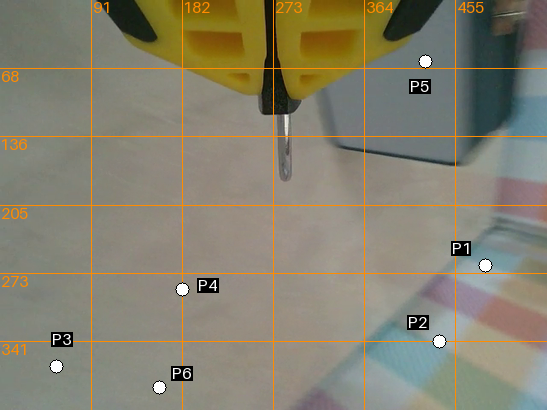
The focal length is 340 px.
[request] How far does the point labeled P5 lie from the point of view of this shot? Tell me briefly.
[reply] Close to 205 millimetres.
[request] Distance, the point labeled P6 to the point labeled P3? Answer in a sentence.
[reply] That's roughly 77 millimetres.
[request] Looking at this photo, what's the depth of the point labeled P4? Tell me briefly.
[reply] Depth: 241 millimetres.
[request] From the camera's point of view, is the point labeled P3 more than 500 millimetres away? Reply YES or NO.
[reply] NO.
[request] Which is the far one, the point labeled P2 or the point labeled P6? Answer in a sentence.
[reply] The point labeled P2 is farther.
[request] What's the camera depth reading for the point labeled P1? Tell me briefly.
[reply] 660 millimetres.
